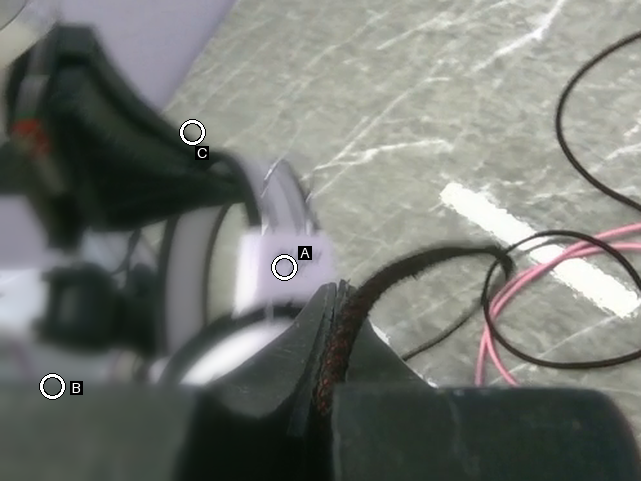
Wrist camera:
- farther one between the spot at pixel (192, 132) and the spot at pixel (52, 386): the spot at pixel (192, 132)
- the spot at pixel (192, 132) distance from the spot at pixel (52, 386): 72 cm
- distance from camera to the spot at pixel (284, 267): 22 cm
